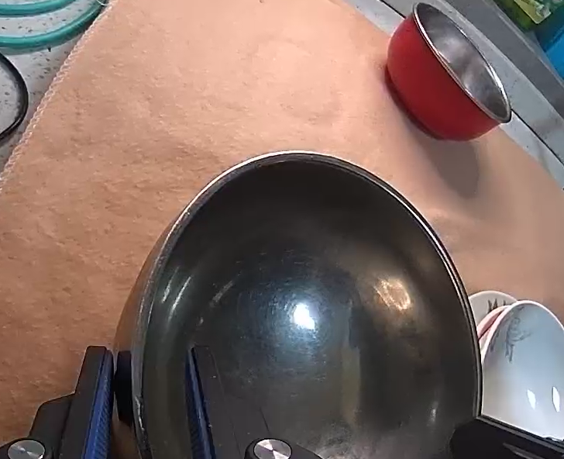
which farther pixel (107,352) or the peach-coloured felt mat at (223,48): The peach-coloured felt mat at (223,48)
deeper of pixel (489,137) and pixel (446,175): Pixel (489,137)
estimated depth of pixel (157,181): 20.6 centimeters
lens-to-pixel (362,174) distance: 16.9 centimeters
